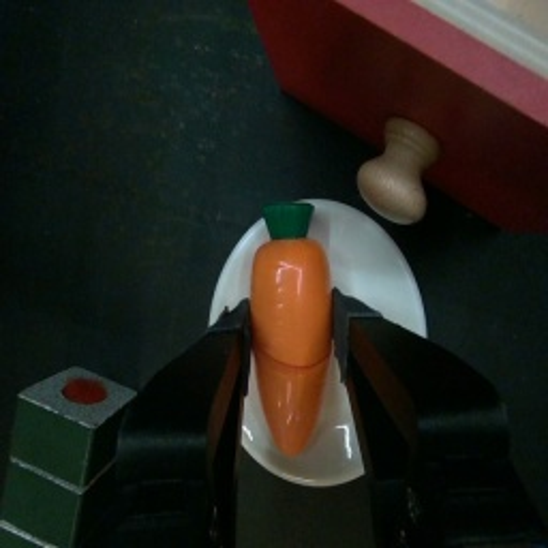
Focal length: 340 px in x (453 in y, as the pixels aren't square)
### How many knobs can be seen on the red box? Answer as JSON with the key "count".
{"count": 1}

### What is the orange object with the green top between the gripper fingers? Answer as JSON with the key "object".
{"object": "toy carrot"}

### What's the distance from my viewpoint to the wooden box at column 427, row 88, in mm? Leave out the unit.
75

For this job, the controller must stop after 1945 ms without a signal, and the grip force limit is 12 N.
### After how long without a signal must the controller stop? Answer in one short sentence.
The controller must stop after 1945 ms without a signal.

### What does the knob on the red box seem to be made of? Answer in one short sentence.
The knob seems to be made of wood.

